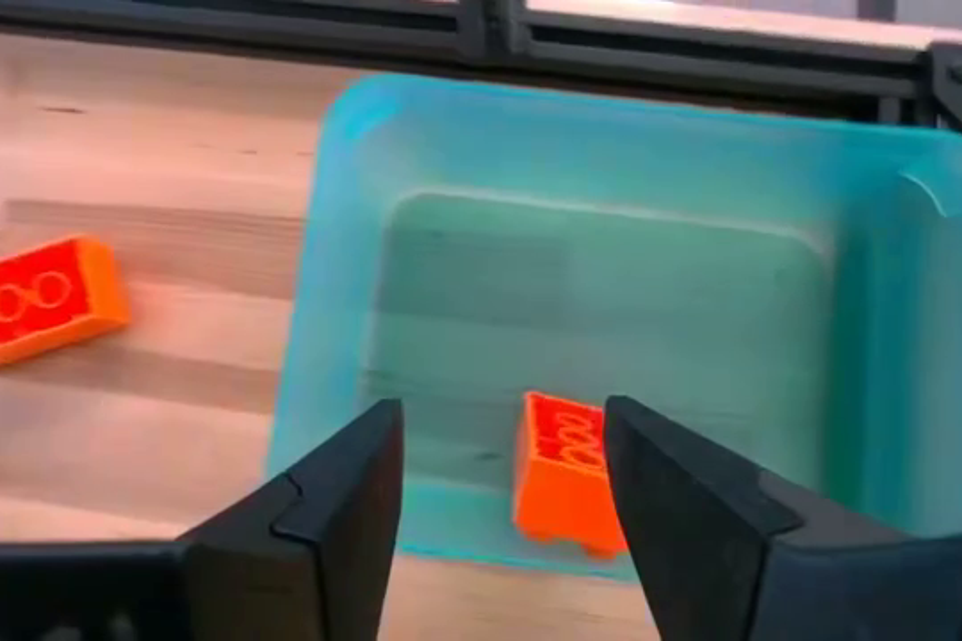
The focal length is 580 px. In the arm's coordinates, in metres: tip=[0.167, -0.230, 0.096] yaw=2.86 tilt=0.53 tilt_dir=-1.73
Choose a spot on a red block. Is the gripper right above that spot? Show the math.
Red block: at (567, 467)
Going straight down, the gripper lands at: (505, 420)
Error right in the picture ≈ 0.017 m
Error up in the picture ≈ -0.014 m
Picture right, in the arm's axes = (cos(yaw), sin(yaw)) = (cos(2.86), sin(2.86)) = (-0.961, 0.278)
Picture up, in the arm's axes = (-sin(yaw), cos(yaw)) = (-0.278, -0.961)
Move = error right × picture right + error up × picture up = 0.017 × (-0.961, 0.278) + (-0.014) × (-0.278, -0.961) = (-0.012, 0.018) m
Target = tip + move = (0.167, -0.230) + (-0.012, 0.018) = (0.155, -0.212) m
Distance to move = √((-0.012)² + 0.018²) = 0.022 m
Lined up (within 0.02 m)? 0.022 ≥ 0.02, so no
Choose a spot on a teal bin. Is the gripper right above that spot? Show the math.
Teal bin: at (624, 212)
Going straight down, the gripper lands at: (505, 420)
Error right in the picture ≈ 0.047 m
Error up in the picture ≈ 0.079 m
Picture right, in the arm's axes = (cos(yaw), sin(yaw)) = (cos(2.86), sin(2.86)) = (-0.961, 0.278)
Picture up, in the arm's axes = (-sin(yaw), cos(yaw)) = (-0.278, -0.961)
Move = error right × picture right + error up × picture up = 0.047 × (-0.961, 0.278) + 0.079 × (-0.278, -0.961) = (-0.067, -0.063) m
Target = tip + move = (0.167, -0.230) + (-0.067, -0.063) = (0.100, -0.293) m
Distance to move = √((-0.067)² + (-0.063)²) = 0.092 m
Lined up (within 0.02 m)? 0.092 ≥ 0.02, so no
